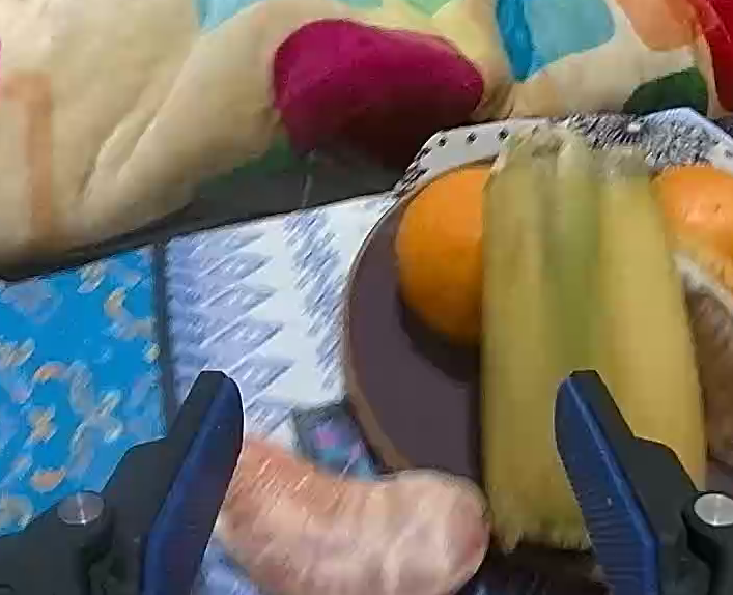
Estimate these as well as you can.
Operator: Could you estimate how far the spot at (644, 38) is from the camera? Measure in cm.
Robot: roughly 48.2 cm
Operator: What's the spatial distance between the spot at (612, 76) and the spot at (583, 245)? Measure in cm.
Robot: roughly 38.9 cm
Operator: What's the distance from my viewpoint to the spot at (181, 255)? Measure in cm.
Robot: roughly 27.2 cm
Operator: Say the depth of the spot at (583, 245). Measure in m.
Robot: roughly 0.161 m
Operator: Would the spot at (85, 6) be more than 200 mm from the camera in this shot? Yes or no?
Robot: yes
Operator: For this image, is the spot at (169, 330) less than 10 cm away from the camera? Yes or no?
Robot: no
